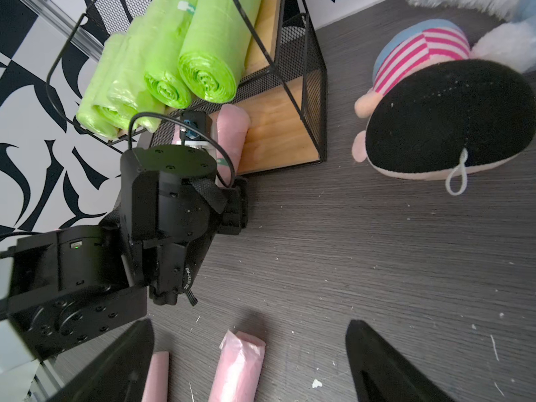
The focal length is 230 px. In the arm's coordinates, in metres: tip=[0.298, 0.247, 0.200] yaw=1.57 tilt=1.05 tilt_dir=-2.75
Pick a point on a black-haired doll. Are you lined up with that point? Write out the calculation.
Black-haired doll: pixel (448, 118)
Going straight down, the gripper lands at: (354, 328)
Offset right in the picture ≈ 0.111 m
Offset up in the picture ≈ 0.133 m
Picture right, in the arm's axes = (cos(yaw), sin(yaw)) = (cos(1.57), sin(1.57)) = (0.001, 1.000)
Picture up, in the arm's axes = (-sin(yaw), cos(yaw)) = (-1.000, 0.001)
Move = offset right · picture right + offset up · picture up = 0.111 · (0.001, 1.000) + 0.133 · (-1.000, 0.001) = (-0.133, 0.111) m
New position = tip + move = (0.298, 0.247) + (-0.133, 0.111) = (0.165, 0.358) m
Length of the move = √((-0.133)² + 0.111²) = 0.173 m
Lined up (within 0.02 m)? 0.173 ≥ 0.02, so no
